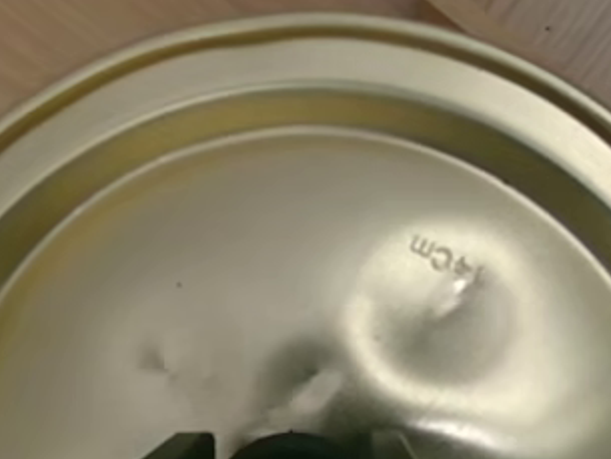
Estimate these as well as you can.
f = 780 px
Under 24 centimetres from the camera, the lid at <479, 291>? Answer: Yep.
how far is it the surface at <345, 95> to the surface at <191, 233>
No need to be exact. Answer: 4 centimetres.
